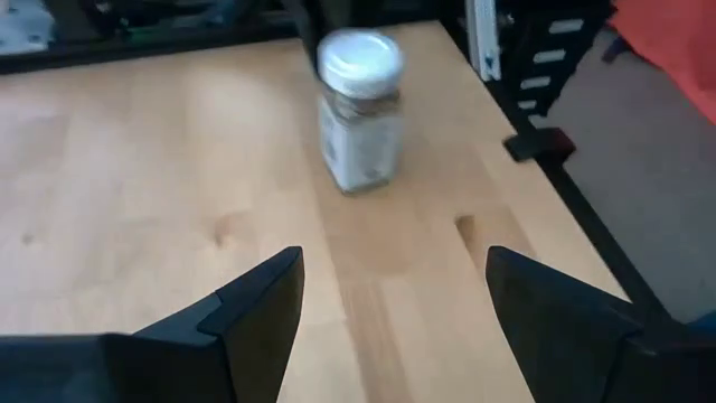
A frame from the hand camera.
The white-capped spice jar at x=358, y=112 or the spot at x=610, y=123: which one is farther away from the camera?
the spot at x=610, y=123
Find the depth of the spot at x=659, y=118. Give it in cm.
149.8 cm
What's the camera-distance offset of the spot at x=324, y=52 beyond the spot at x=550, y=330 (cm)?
12.9 cm
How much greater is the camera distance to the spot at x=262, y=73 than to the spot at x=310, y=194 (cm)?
7.5 cm
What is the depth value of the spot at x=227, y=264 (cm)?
24.3 cm
